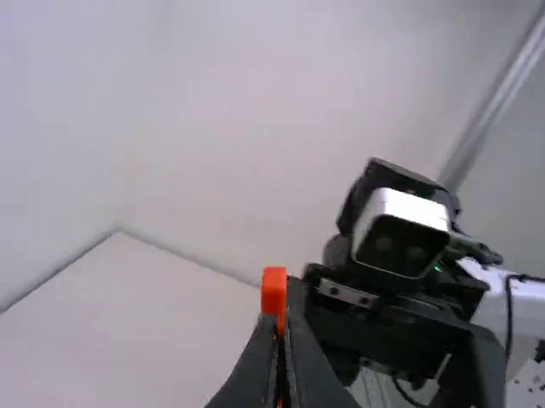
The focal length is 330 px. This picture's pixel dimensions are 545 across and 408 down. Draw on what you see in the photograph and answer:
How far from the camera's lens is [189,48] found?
31.72 inches

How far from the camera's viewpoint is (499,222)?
0.875 metres

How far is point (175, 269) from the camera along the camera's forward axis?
0.919 meters

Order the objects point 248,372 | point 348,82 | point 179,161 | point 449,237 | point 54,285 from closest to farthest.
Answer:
point 248,372
point 449,237
point 54,285
point 348,82
point 179,161

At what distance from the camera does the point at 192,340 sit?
0.713 metres

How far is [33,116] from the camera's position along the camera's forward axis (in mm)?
510

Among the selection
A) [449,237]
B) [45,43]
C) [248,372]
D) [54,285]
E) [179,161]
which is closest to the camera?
[248,372]

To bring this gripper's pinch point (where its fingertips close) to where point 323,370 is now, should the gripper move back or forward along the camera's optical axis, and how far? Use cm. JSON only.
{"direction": "back", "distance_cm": 3.3}

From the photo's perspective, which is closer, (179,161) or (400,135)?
(400,135)

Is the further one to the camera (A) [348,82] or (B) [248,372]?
(A) [348,82]

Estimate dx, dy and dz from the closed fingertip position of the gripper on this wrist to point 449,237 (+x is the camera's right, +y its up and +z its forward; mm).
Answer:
(85, 19, 72)

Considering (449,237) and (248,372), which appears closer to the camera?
(248,372)

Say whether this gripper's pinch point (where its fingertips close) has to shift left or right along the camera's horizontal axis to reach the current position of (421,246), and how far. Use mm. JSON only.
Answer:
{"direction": "right", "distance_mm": 74}

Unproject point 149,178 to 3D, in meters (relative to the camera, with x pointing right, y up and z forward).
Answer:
(-0.362, 0.079, 0.920)

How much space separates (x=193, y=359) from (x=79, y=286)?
304mm

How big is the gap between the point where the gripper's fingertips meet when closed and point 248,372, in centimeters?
3.5

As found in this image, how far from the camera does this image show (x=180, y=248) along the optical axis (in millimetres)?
983

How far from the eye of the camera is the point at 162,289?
82.4 cm

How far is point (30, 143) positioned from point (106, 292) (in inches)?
14.31

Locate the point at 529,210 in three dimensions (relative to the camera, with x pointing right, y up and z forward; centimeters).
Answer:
(65.0, -0.8, 85.8)

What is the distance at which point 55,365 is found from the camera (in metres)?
0.546

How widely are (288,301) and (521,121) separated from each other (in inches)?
34.65

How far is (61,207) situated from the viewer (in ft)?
2.201

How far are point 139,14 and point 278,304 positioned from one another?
779 millimetres

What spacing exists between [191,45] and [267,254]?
1.916 feet

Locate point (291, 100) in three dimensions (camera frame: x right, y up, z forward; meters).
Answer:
(0.029, 0.265, 0.826)

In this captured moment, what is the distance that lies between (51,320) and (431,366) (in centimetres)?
67.4
